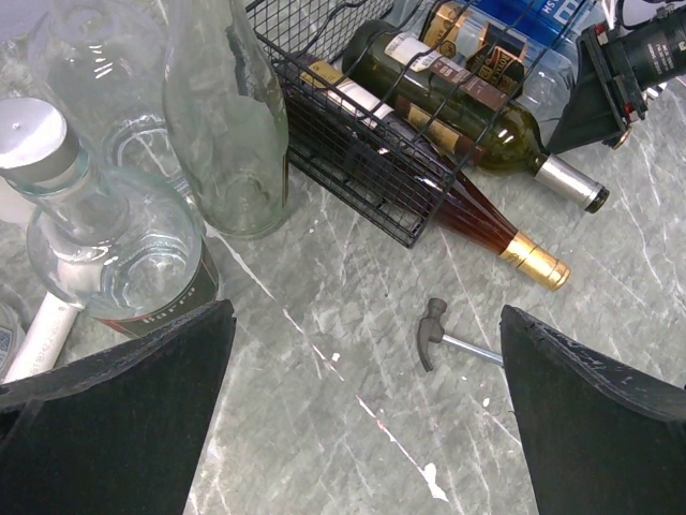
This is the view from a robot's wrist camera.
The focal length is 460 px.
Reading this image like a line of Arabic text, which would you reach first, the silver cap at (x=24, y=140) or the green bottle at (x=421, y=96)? The green bottle
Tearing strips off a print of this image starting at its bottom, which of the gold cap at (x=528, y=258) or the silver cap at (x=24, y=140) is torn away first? The gold cap
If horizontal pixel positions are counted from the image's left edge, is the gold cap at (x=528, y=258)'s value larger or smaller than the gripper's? Larger
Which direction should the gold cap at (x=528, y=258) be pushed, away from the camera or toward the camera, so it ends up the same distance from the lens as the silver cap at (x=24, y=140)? Toward the camera
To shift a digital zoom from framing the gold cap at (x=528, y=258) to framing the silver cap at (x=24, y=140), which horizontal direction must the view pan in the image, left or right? Left
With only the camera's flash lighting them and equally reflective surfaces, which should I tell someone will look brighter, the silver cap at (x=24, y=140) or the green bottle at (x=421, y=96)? The silver cap
